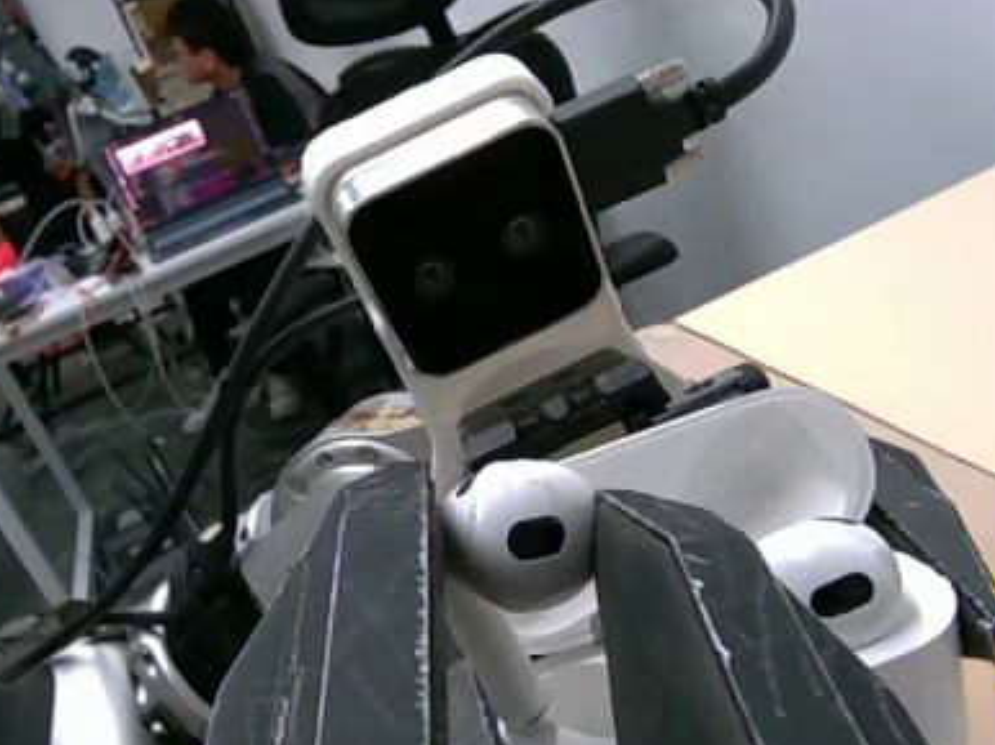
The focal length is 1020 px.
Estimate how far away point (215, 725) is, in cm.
6.6
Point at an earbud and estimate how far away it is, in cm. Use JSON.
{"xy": [836, 565], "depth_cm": 11.7}
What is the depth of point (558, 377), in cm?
19.9
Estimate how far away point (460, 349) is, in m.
0.190
